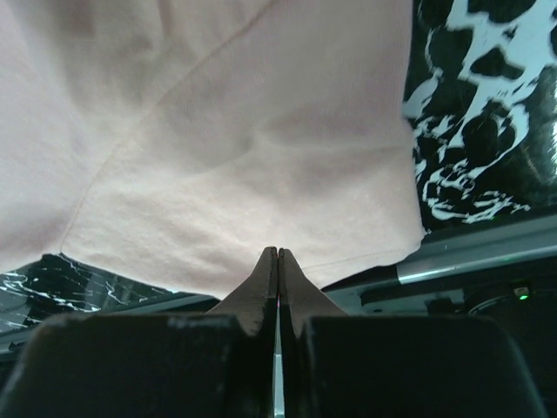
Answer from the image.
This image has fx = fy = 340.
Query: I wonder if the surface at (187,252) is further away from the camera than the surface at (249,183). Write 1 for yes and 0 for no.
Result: 1
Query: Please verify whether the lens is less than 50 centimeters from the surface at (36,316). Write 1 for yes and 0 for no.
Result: 1
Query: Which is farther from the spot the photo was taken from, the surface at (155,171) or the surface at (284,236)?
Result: The surface at (284,236)
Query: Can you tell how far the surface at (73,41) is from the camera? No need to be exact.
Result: Roughly 11 centimeters
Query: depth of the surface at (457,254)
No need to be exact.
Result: Roughly 21 centimeters
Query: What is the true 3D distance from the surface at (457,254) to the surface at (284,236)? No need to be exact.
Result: Roughly 11 centimeters
